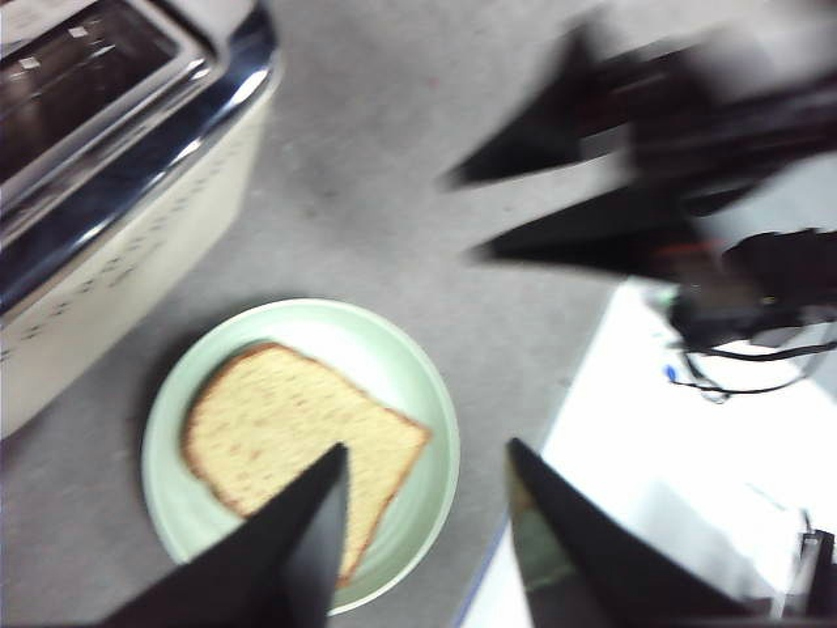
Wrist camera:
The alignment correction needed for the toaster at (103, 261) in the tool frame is 13 centimeters to the left and 1 centimeter up.
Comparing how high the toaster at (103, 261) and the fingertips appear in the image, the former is higher.
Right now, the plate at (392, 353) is 33 centimeters from the gripper tips.
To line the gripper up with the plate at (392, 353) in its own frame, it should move 3 centimeters to the left and 12 centimeters down.
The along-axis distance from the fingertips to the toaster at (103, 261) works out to 13 centimeters.
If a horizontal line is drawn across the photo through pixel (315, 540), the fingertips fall above it.
